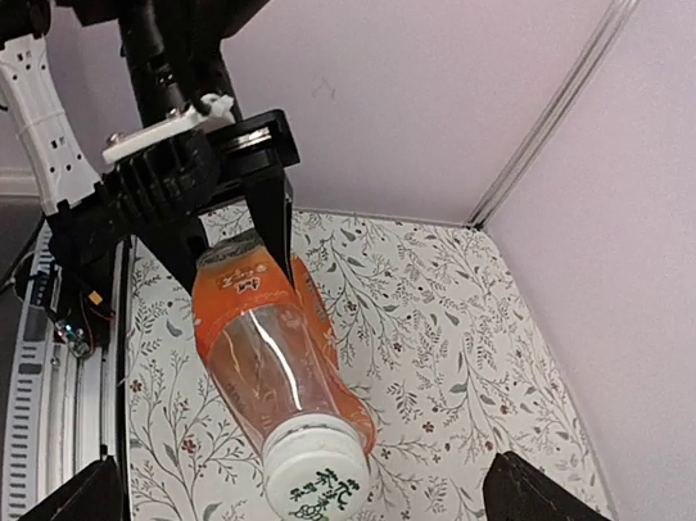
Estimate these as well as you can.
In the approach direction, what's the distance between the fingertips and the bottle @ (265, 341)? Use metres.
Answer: About 0.061 meters
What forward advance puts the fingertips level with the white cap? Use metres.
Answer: About 0.011 meters
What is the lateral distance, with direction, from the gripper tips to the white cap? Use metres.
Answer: Right by 0.004 meters
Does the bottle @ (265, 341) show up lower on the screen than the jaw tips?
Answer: No
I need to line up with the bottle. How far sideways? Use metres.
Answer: Left by 0.012 meters
